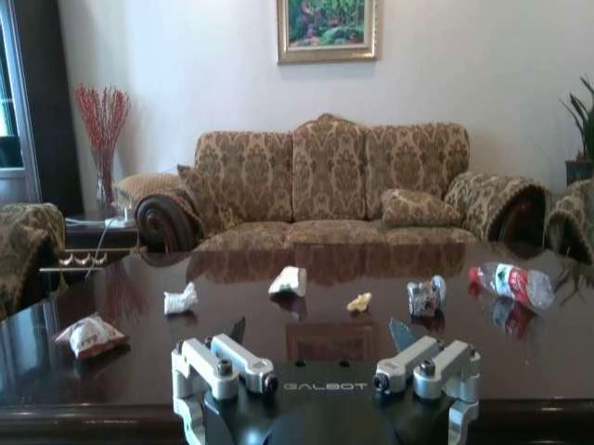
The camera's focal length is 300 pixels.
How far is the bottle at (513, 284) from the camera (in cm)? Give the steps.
Physical size: about 21.9 cm
Opposite edges: (469, 274), (553, 293)
Size in pixels = sqrt((553 - 469)^2 + (293 - 274)^2) = 86 px
Distance from the camera = focal length * physical size / size in pixels = 300 * 21.9 / 86 = 76.4 cm
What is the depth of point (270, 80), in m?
2.512
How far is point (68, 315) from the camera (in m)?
0.775
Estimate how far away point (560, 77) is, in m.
2.368
